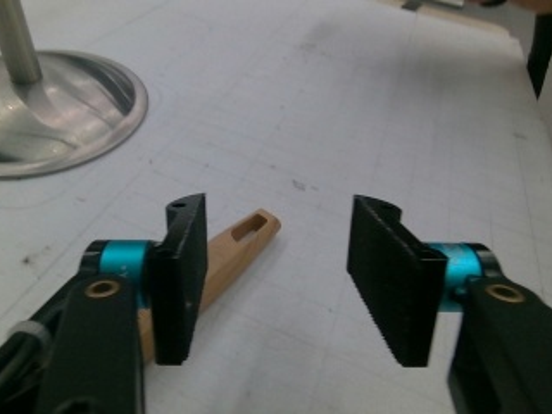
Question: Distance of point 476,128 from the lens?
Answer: 306 millimeters

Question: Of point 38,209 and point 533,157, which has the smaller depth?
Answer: point 38,209

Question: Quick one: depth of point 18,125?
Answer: 205 millimeters

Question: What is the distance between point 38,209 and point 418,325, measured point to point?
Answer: 181 millimeters

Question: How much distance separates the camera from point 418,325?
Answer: 78 millimeters

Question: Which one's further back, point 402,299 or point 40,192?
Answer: point 40,192

